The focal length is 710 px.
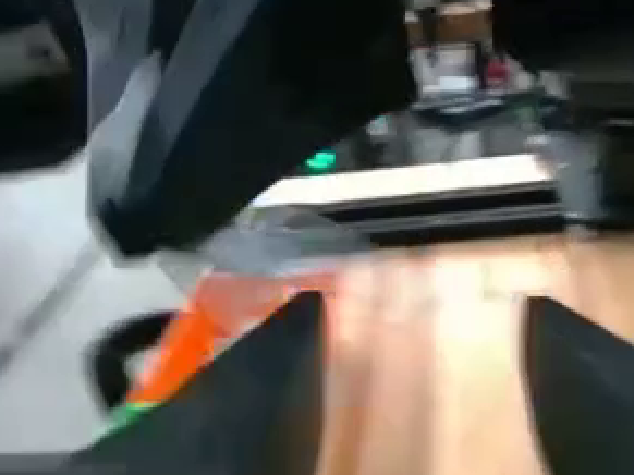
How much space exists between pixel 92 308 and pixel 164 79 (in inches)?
97.35

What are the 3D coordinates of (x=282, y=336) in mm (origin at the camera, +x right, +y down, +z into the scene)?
(-4, 12, 89)

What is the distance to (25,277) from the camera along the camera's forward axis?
2775 mm

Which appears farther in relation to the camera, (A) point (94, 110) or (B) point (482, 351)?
(B) point (482, 351)

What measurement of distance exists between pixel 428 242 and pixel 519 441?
0.869 ft

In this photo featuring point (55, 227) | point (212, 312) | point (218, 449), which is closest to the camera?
point (218, 449)

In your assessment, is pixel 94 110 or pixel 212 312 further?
pixel 212 312

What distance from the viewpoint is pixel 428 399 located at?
48.4 centimetres

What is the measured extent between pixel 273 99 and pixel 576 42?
73mm

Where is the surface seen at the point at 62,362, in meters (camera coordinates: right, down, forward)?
(-0.761, 0.375, 2.202)

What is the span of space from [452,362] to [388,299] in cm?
10.3

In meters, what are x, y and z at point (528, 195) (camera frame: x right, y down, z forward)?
(0.207, -0.042, 0.677)

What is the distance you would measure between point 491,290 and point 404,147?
203.8cm

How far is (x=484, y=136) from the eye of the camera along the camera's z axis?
2617 mm

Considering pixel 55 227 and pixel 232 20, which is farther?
pixel 55 227

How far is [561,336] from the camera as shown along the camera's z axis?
8.8cm

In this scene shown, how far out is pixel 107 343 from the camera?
21.92 inches

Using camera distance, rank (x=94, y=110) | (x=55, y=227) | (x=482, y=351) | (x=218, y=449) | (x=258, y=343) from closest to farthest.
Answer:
(x=218, y=449), (x=258, y=343), (x=94, y=110), (x=482, y=351), (x=55, y=227)

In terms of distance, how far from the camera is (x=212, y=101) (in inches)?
4.39

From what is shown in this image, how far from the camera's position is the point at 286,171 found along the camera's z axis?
0.433 feet

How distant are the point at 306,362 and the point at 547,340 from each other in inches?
1.29

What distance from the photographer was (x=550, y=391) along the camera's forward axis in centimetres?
9.3

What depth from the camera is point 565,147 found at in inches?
28.61
